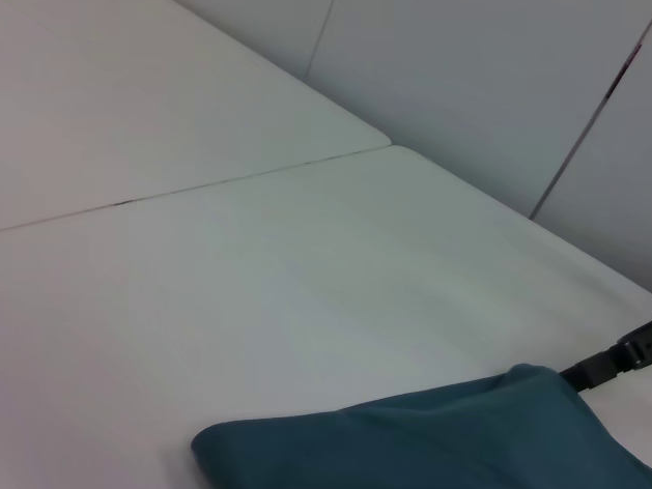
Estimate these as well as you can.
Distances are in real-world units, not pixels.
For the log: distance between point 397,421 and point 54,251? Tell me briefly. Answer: From point 397,421 to point 54,251 it is 0.241 metres.
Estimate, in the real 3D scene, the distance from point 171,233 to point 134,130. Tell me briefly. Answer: As the crow flies, point 171,233 to point 134,130 is 0.170 metres.
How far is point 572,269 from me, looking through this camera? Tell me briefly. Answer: Point 572,269 has a depth from the camera of 0.699 metres.
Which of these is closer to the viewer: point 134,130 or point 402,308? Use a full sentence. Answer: When point 134,130 and point 402,308 are compared by distance to the camera, the closer is point 402,308.
